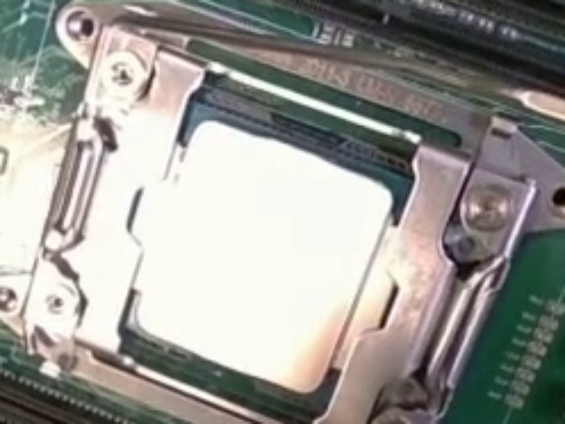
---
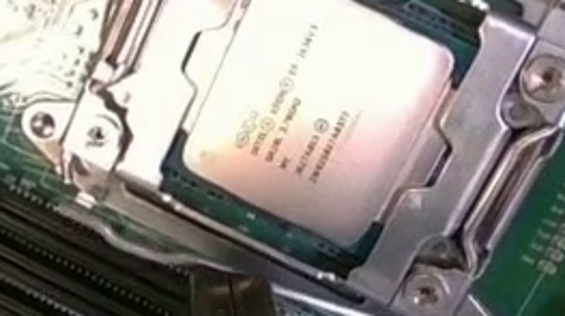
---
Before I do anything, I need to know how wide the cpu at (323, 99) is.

Something like 4 cm.

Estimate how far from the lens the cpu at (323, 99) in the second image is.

Approximately 15 cm.

